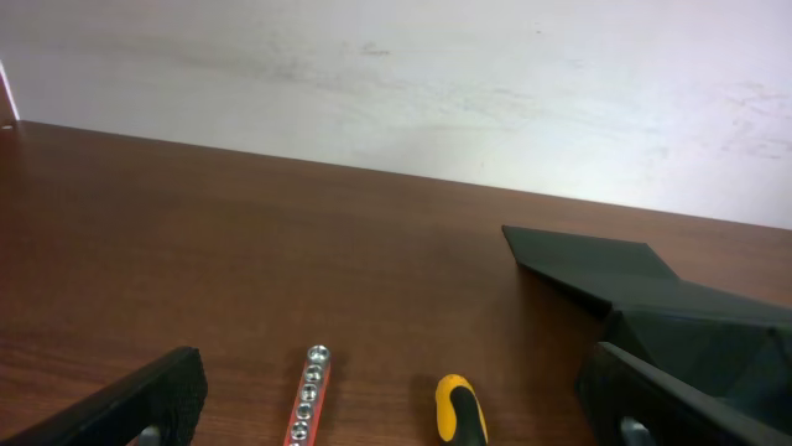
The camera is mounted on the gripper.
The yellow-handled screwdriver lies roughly seventeen centimetres from the fingertips.
